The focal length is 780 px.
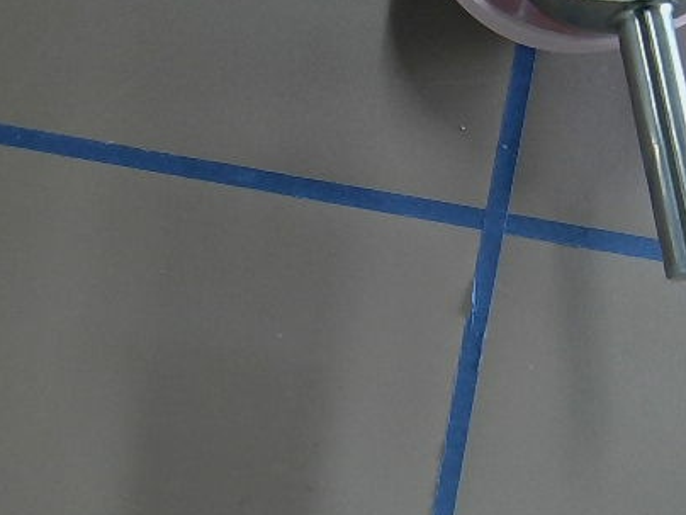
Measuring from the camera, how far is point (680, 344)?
1.186 ft

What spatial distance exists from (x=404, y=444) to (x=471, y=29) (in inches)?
7.87

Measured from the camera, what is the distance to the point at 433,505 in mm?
363

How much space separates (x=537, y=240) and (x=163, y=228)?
17.8 cm

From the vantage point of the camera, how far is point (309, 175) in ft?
1.234

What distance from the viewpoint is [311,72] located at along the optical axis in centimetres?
37.9

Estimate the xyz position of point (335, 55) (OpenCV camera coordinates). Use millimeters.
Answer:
(-4, -97, 379)

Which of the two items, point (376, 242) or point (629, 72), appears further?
point (376, 242)

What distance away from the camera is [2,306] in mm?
381

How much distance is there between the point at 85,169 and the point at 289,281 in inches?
4.44

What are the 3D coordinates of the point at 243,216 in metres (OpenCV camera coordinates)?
(-0.047, -0.019, 0.377)

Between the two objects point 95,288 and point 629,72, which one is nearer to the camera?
point 629,72

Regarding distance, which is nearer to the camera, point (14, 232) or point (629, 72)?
point (629, 72)

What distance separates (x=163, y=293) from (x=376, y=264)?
0.335ft

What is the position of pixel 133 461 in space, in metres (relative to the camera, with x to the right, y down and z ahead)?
(-0.099, 0.096, 0.373)

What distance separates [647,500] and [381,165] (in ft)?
0.652

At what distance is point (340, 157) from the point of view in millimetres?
376

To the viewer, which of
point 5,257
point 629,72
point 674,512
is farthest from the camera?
point 5,257

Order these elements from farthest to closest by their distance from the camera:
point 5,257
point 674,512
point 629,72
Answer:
point 5,257
point 674,512
point 629,72

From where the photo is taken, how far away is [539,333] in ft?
1.199

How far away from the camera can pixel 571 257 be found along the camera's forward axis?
0.367 m

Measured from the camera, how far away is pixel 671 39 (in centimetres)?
26.8

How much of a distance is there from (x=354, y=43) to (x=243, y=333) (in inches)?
5.87
